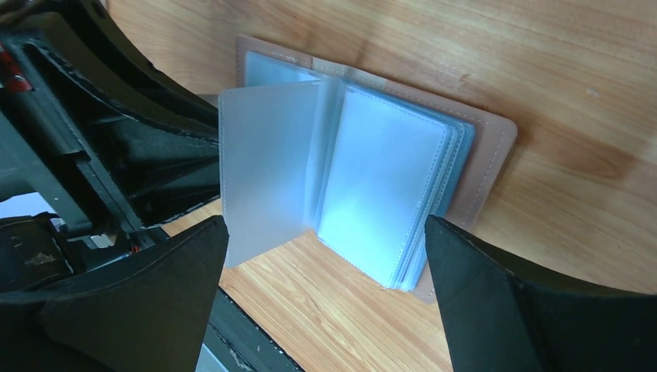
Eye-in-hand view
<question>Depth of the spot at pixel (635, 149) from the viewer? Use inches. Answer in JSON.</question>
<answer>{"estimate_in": 4.3}</answer>
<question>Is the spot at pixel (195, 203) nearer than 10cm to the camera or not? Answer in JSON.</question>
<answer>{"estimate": false}</answer>
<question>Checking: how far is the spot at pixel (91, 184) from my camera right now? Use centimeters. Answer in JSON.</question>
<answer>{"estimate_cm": 14.6}</answer>
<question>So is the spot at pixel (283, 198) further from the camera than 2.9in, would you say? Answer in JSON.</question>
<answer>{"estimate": true}</answer>
